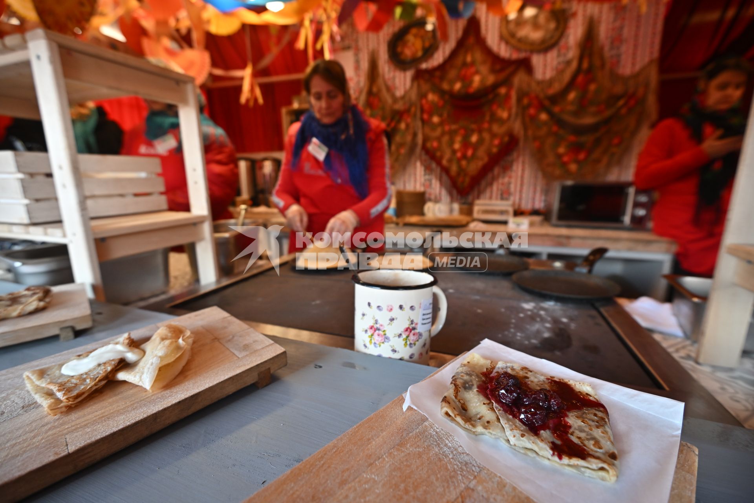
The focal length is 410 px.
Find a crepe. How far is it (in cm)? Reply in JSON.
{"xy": [529, 437], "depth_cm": 34.7}
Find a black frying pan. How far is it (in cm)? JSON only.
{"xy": [569, 281], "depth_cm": 81.4}
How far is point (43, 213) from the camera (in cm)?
69.1
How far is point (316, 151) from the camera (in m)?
1.15
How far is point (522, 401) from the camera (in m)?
0.38
